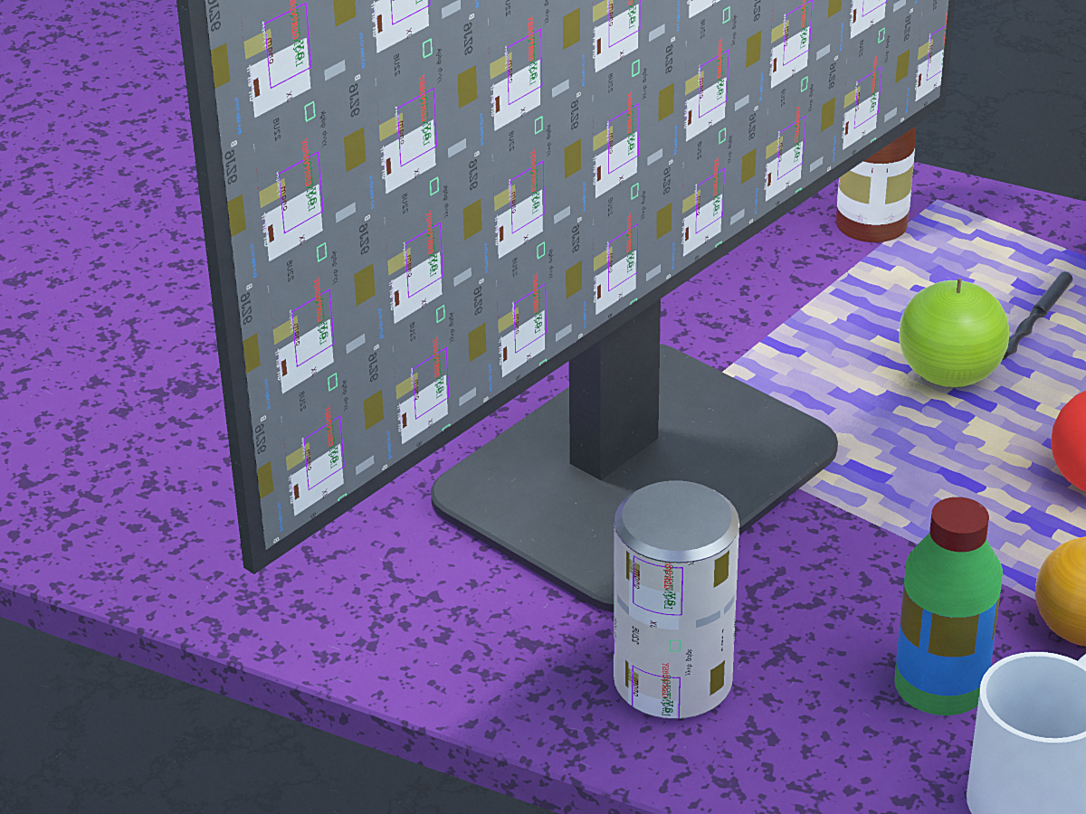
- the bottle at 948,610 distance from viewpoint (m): 1.3
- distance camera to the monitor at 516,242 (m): 1.3
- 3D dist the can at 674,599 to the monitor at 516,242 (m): 0.2
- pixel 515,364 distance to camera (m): 1.4
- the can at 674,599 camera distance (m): 1.3
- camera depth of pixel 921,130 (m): 3.3
